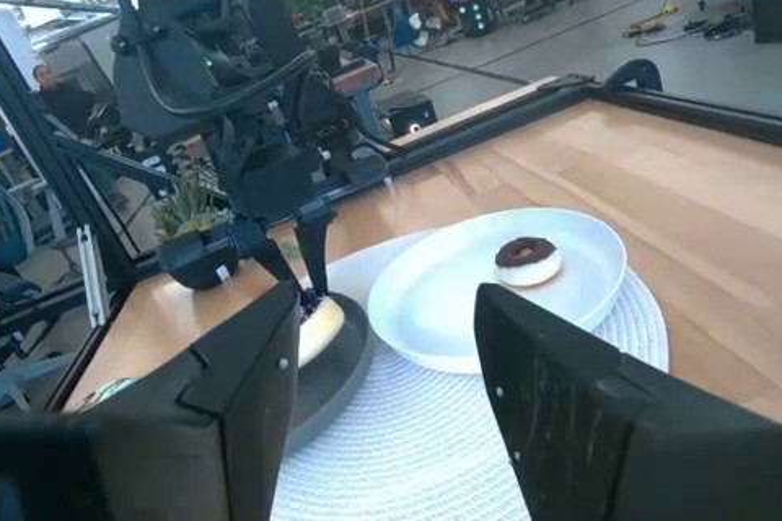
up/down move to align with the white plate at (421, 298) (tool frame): down by 0.158 meters
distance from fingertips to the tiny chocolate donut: 0.327 meters
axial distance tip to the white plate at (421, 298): 0.299 meters
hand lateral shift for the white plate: right by 0.054 meters
